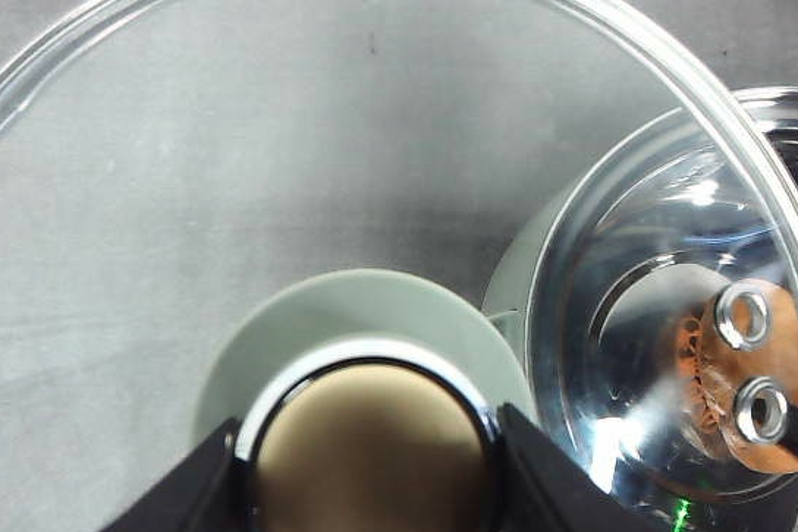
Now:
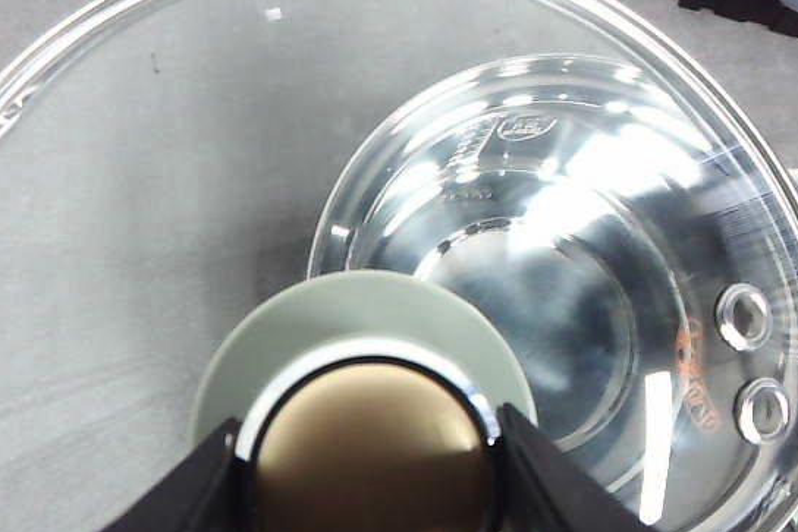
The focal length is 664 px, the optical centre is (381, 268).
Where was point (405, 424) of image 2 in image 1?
moved
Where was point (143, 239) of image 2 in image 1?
[336, 210]
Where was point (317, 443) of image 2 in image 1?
moved
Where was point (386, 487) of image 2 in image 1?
on the gripper
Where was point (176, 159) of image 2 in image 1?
[379, 138]
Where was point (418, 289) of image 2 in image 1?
moved
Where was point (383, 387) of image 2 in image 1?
moved
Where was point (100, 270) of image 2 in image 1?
[294, 232]
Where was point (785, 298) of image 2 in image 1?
out of view
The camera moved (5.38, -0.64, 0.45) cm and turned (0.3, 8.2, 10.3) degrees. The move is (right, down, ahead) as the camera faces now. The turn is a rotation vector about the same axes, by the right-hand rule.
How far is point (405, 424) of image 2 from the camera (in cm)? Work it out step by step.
Same point in image 1: it moved, so can't triangulate
Depth: about 8.9 cm
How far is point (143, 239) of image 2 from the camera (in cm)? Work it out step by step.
Same point in image 1: (336, 210)
Lens distortion: small
With the camera's turn undone = (336, 210) rotated by (-0.3, -8.2, -10.3) degrees = (230, 230)
Shift in x = 230 - 143 = 87 px
Pixels from centre = 230 - 381 = -151 px
Depth = (focal length * move right - pixels from centre * move ahead) / shift = (664 * 5.38 - (-151) * 0.45) / 87 = (3572.32 - (-67.95)) / 87 = 3640.27 / 87 = 41.8 cm
